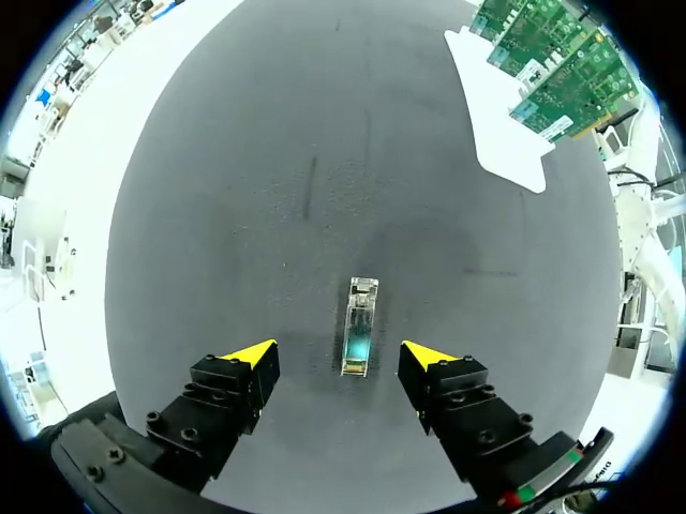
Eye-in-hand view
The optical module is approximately 1.5 centimeters in width.
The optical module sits 11.7 centimeters from the camera.
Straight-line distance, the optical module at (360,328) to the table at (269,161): 11.6 centimeters.
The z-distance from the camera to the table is 13.0 centimeters.
